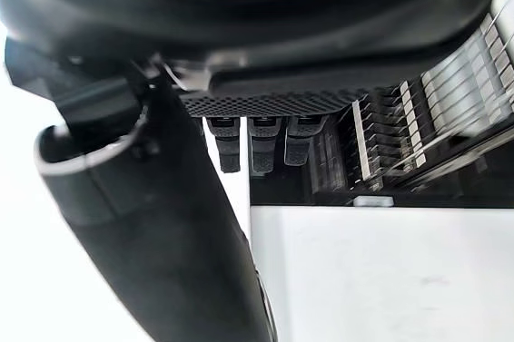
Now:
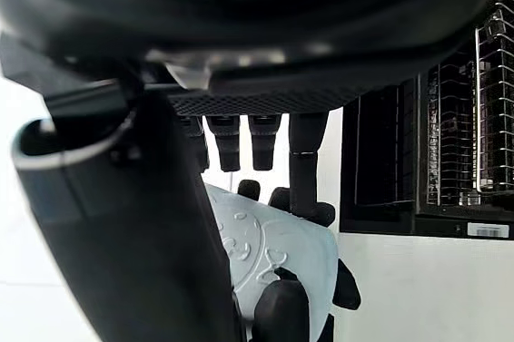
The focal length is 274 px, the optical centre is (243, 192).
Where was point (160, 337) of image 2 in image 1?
on the gripper
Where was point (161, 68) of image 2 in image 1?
on the gripper
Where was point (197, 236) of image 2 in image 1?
on the gripper
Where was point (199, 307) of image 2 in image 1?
on the gripper
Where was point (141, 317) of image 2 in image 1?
on the gripper
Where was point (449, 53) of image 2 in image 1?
on the gripper
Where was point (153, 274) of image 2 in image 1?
on the gripper
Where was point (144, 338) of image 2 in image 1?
on the gripper
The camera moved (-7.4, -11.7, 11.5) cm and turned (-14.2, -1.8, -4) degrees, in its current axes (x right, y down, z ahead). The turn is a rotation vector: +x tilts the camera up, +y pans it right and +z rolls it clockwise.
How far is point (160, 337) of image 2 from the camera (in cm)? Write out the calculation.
Match in image 1: it moves with the camera, so can't triangulate
Depth by eye ≈ 6.7 cm
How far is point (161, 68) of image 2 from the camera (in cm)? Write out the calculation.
Match in image 1: it moves with the camera, so can't triangulate
Depth by eye ≈ 5.1 cm
